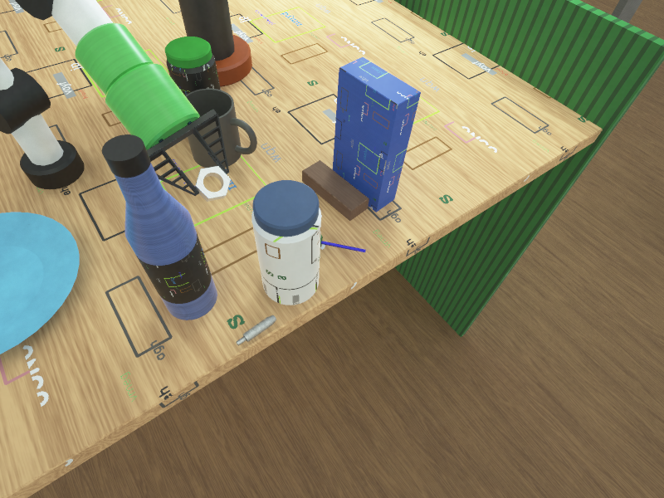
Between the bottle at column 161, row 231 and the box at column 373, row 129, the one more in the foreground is the bottle.
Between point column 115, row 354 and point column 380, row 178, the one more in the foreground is point column 115, row 354.
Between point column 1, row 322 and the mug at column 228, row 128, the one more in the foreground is point column 1, row 322.
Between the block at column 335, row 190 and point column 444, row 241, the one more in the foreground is the block at column 335, row 190.
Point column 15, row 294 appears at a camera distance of 19 in.
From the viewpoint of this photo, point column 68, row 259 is 20 in away.
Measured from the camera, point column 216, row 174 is 17 in away.
